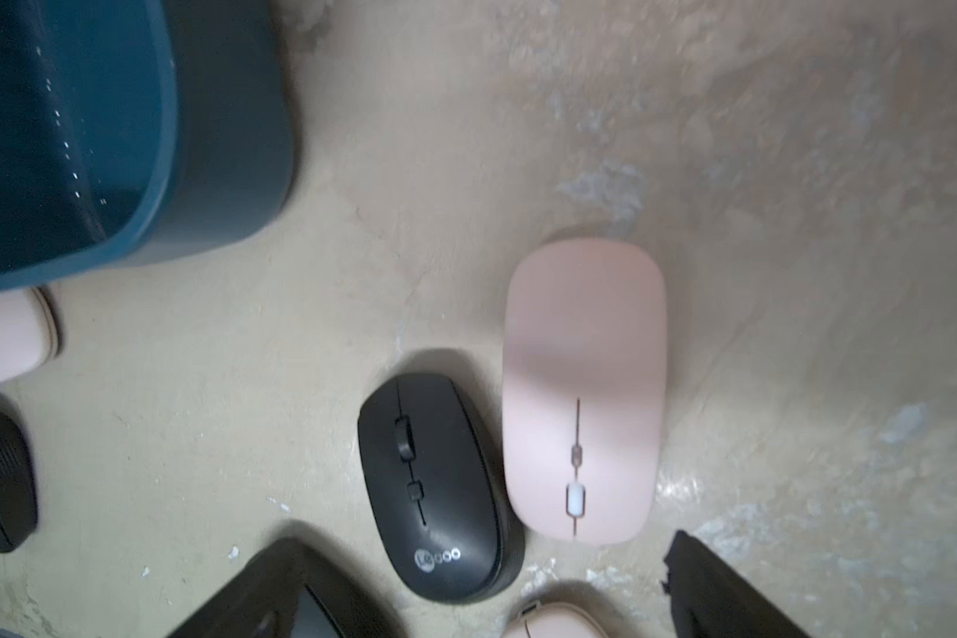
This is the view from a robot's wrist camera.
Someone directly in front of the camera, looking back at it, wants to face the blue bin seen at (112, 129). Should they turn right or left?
right
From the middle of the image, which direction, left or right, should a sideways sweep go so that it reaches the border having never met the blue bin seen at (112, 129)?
right
